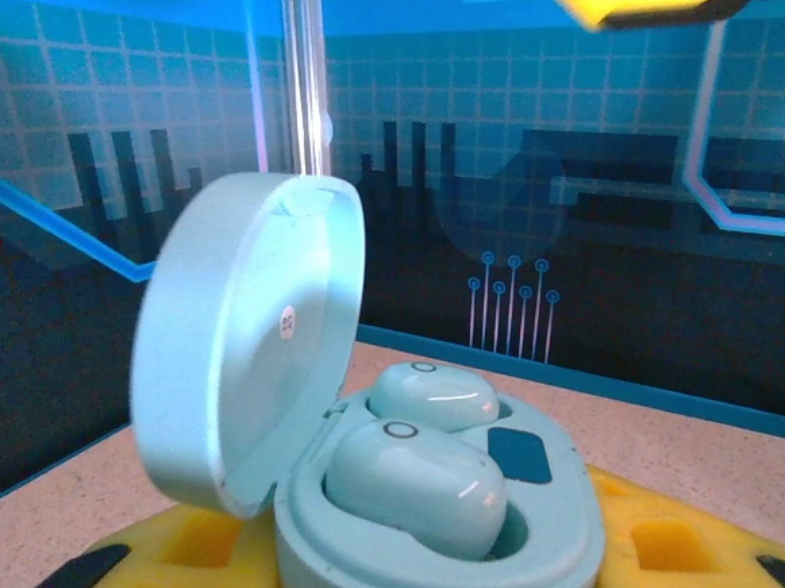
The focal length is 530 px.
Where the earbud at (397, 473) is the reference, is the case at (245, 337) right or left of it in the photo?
left

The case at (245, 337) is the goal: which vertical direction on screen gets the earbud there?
up

